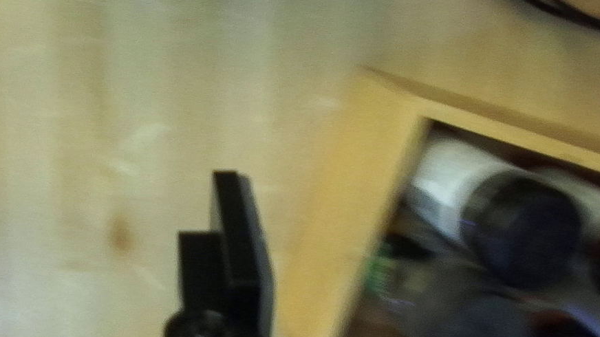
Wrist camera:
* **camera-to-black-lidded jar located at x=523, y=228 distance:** 31.0 centimetres
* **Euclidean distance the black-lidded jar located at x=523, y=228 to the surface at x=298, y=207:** 13.2 centimetres
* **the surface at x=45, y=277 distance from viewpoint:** 37.2 centimetres
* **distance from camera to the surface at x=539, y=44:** 42.2 centimetres
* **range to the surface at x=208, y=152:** 38.0 centimetres
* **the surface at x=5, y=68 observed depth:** 33.0 centimetres
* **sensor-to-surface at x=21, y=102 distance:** 33.8 centimetres
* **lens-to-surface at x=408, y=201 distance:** 37.2 centimetres
